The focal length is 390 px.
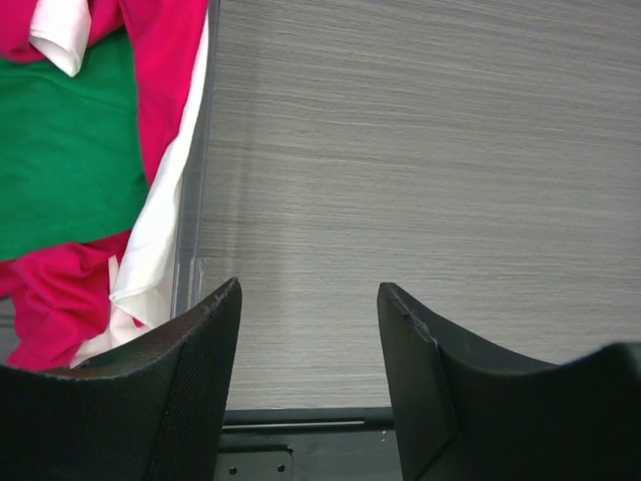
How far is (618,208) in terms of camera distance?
1.372 feet

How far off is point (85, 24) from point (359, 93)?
21.9 cm

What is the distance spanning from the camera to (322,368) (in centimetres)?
34.9

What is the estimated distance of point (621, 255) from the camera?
41.7 cm

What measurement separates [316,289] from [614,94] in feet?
1.268

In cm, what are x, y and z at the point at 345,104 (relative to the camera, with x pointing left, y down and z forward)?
(-2.2, -12.7, 36.2)

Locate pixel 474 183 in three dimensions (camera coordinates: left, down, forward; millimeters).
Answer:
(-150, -58, 385)

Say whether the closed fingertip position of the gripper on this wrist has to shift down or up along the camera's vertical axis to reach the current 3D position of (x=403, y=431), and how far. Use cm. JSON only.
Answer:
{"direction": "down", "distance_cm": 3.6}

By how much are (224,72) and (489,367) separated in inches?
13.43

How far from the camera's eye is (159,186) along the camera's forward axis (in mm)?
241

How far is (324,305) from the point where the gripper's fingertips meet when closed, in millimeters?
206

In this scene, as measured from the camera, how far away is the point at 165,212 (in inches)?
9.43

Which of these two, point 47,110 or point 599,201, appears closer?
point 47,110

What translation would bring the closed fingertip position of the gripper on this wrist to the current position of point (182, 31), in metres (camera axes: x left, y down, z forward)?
(0.081, -0.147, 0.088)

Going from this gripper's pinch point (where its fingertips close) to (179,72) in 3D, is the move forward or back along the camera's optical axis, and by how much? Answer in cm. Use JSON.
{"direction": "forward", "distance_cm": 9.3}

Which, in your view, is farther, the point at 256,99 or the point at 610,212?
the point at 610,212

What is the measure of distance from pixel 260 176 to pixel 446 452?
0.969 feet

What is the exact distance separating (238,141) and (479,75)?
9.77 inches

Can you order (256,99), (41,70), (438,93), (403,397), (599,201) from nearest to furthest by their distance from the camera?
(403,397) < (41,70) < (256,99) < (438,93) < (599,201)

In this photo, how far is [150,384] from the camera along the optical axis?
0.217ft

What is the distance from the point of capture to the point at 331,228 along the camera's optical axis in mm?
355

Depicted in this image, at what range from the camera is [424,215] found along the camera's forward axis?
374 millimetres

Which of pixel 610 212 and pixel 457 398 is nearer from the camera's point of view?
pixel 457 398

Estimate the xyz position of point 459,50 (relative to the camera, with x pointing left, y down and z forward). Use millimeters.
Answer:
(-137, -191, 387)

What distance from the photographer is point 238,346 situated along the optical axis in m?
0.336

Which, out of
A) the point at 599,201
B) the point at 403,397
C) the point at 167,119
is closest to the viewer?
the point at 403,397

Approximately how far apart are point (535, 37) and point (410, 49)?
14.3cm
